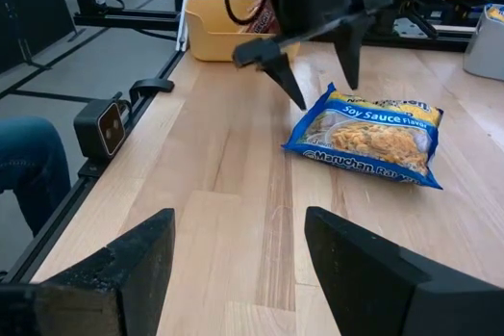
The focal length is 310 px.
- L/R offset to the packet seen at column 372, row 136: 5.6 inches to the right
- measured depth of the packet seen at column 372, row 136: 11.4 inches
